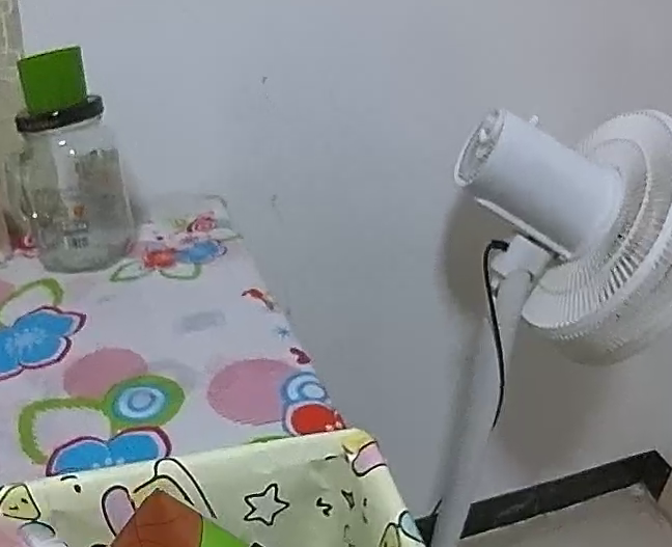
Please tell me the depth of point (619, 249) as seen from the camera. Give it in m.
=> 0.583 m.
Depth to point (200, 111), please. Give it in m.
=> 0.644 m.
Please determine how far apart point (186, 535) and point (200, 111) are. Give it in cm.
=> 58.1 cm.
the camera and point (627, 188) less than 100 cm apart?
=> Yes.
